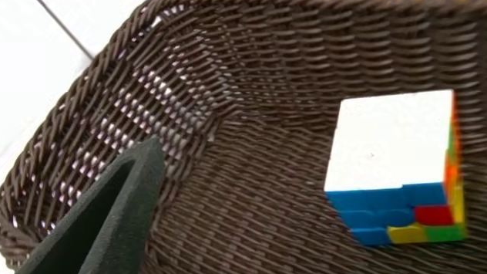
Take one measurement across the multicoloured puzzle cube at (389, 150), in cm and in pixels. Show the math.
Real span ≈ 7.7 cm
Edge pixels: (385, 95), (398, 244)
Span in the image = √((398 − 385)² + (244 − 95)²) = 150 px
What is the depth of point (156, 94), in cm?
34.8
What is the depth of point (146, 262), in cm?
32.8
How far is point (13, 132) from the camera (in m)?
0.514
